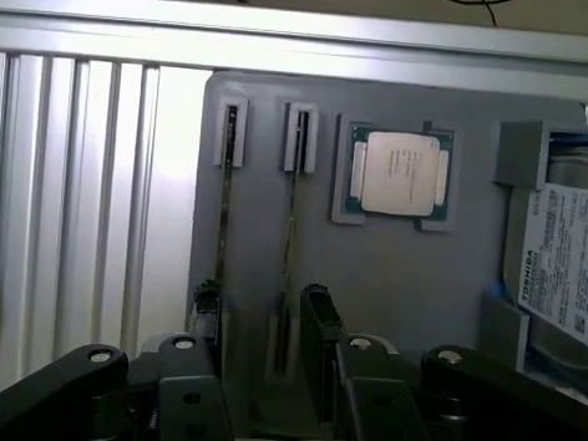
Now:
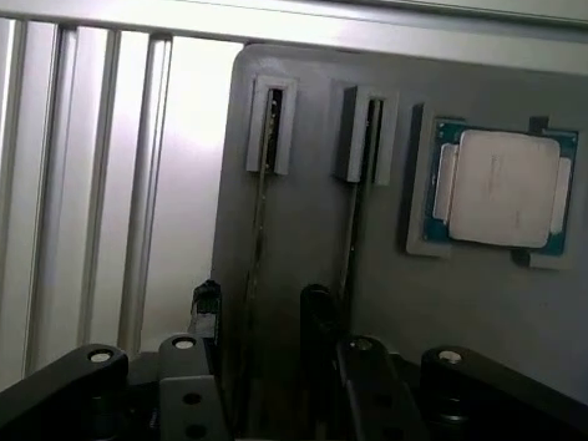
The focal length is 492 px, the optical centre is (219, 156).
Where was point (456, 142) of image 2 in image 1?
[365, 140]
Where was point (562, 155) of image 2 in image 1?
[441, 148]
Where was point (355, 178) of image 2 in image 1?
[290, 168]
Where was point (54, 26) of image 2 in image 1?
[71, 60]
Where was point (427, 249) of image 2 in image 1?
[347, 219]
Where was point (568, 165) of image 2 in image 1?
[446, 155]
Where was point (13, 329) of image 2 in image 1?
[45, 288]
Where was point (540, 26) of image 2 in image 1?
[433, 53]
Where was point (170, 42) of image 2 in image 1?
[157, 71]
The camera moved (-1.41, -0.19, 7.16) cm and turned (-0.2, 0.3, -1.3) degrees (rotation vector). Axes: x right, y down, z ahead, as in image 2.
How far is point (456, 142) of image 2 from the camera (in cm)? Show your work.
In image 1: (365, 140)
Lens distortion: small
With the camera's turn undone = (365, 140) rotated by (0.2, -0.3, 1.3) degrees = (363, 142)
Parallax in x = 363 − 456 = -93 px
Pixels from centre = 363 − 219 = 144 px
Depth = (focal length × move right − pixels from centre × move ahead) ÷ parallax = (492 × (-1.41) − 144 × 7.16) ÷ (-93) = (-693.72 − 1031.04) ÷ (-93) = -1724.76 ÷ (-93) = 18.5 cm
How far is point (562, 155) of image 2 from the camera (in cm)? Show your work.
In image 1: (441, 148)
Lens distortion: small
With the camera's turn undone = (441, 148) rotated by (0.2, -0.3, 1.3) degrees = (438, 151)
Parallax in x = 438 − 562 = -124 px
Pixels from centre = 438 − 219 = 219 px
Depth = (focal length × move right − pixels from centre × move ahead) ÷ parallax = (492 × (-1.41) − 219 × 7.16) ÷ (-124) = (-693.72 − 1568.04) ÷ (-124) = -2261.76 ÷ (-124) = 18.2 cm
